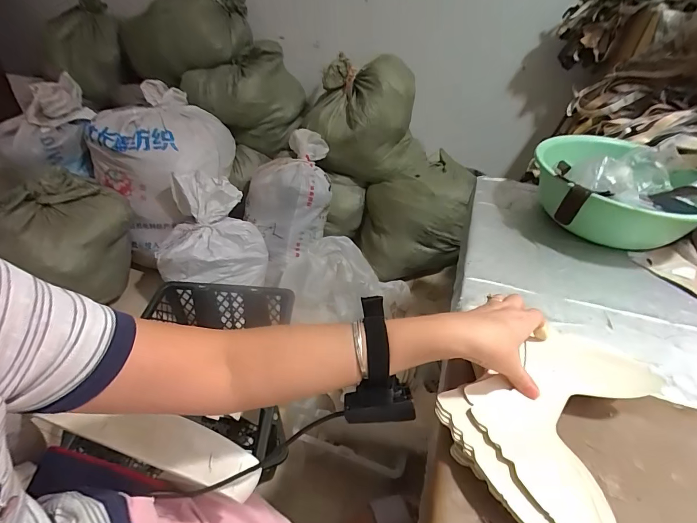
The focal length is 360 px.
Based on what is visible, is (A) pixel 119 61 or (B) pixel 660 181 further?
(A) pixel 119 61

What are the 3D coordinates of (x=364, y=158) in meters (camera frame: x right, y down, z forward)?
(0.062, -0.401, 1.411)

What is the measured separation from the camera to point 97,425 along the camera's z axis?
413 mm

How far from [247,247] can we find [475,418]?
1.11 meters

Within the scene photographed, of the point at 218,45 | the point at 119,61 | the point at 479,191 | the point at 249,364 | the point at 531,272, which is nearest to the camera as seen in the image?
the point at 249,364

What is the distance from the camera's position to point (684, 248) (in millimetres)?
676

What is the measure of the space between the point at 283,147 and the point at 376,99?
21.62 inches

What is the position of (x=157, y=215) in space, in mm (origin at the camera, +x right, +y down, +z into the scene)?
(-731, -174, 1379)

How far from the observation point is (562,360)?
41.7cm

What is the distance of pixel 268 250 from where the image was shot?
1.45 metres

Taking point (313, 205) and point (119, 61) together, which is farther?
point (119, 61)

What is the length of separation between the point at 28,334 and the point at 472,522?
0.39 m

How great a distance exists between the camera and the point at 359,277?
1.41 meters

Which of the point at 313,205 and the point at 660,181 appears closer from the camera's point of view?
the point at 660,181

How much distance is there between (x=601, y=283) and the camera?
0.60 meters

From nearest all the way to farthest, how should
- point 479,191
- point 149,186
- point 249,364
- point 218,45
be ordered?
1. point 249,364
2. point 479,191
3. point 149,186
4. point 218,45

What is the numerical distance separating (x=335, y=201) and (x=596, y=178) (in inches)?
42.30

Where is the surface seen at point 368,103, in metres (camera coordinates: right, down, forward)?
(0.076, -0.588, 1.341)

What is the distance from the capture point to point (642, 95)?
953 millimetres

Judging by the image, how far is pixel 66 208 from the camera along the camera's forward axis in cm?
121.2

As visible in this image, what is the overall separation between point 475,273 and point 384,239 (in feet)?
2.98

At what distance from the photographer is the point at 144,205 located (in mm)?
1374

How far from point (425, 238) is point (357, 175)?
0.41m
